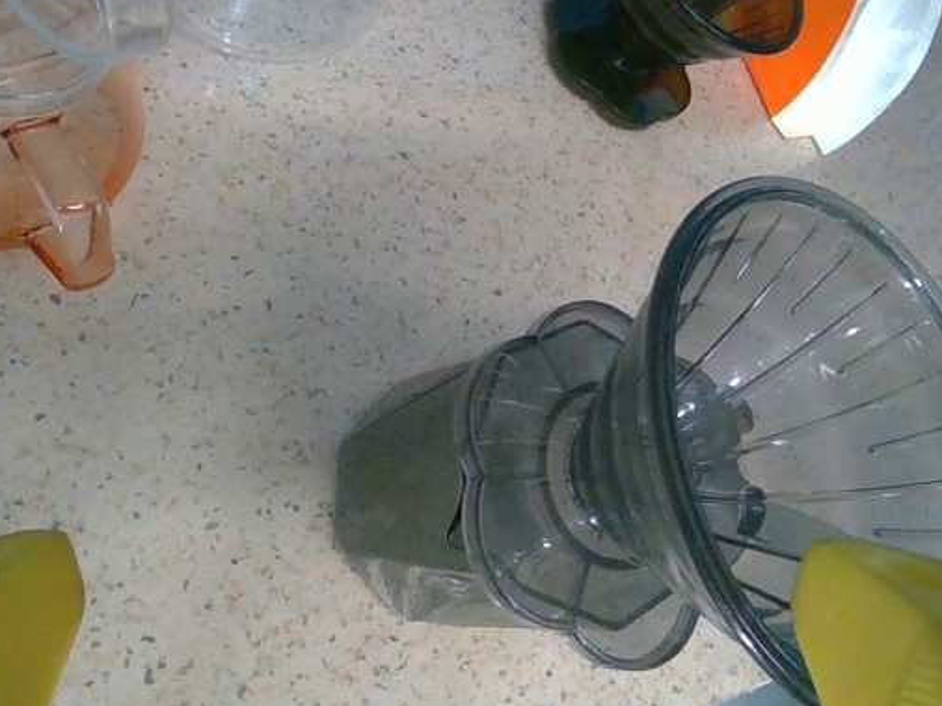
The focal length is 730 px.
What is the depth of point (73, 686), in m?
0.212
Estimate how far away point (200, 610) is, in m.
0.233
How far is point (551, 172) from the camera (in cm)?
36.3
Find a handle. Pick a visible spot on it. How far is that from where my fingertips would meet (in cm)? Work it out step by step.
Where the fingertips would meet: pixel (434, 576), depth ≈ 9.3 cm
Handle: pixel (75, 246), depth ≈ 19.1 cm
Ahead = object depth − fingertip depth = 19.1 − 9.3 = 9.8 cm
Right of the fingertips ≈ -9.4 cm
Down from the fingertips ≈ -5.1 cm
Straight-line distance = √(ahead² + right² + down²) = √(9.8² + (-9.4)² + (-5.1)²) = 14.5 cm
